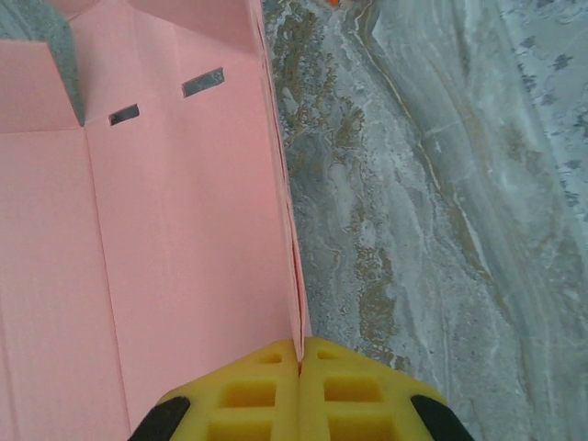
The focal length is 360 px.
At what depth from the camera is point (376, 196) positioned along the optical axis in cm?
23.1

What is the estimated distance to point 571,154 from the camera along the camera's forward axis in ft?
1.03

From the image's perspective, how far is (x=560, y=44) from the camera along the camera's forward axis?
293mm

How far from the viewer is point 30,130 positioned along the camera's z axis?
0.456 feet

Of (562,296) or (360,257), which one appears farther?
(562,296)

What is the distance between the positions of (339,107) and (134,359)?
0.18m

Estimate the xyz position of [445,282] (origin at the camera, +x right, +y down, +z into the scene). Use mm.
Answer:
(103, 43, 247)

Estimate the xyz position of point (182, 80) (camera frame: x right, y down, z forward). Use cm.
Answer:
(-3.8, -4.7, 11.9)

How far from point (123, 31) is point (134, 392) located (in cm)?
13.9

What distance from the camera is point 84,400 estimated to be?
0.14 meters

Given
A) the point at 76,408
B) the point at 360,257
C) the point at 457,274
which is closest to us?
the point at 76,408

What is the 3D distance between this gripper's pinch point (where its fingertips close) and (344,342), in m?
0.13

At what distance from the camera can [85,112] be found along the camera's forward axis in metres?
0.15

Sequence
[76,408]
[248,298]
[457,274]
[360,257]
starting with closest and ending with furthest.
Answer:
[248,298], [76,408], [360,257], [457,274]

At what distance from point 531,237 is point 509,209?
32mm

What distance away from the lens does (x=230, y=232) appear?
118 millimetres

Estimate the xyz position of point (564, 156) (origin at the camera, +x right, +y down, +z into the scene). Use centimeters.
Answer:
(24.0, -5.7, 31.7)

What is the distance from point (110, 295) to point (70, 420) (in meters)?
0.05

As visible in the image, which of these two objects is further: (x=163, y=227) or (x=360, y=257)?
(x=360, y=257)

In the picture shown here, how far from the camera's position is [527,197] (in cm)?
28.9

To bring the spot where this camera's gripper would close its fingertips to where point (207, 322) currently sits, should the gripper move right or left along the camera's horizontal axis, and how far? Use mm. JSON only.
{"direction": "left", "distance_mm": 32}

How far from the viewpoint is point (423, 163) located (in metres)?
0.25

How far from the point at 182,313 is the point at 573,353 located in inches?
12.84

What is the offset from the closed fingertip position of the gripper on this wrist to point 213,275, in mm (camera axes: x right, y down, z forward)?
(-29, -17, 29)

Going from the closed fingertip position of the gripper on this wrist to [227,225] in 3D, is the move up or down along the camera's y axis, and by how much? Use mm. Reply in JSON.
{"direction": "up", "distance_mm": 34}

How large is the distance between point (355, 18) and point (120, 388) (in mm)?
248

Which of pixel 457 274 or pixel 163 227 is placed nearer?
pixel 163 227
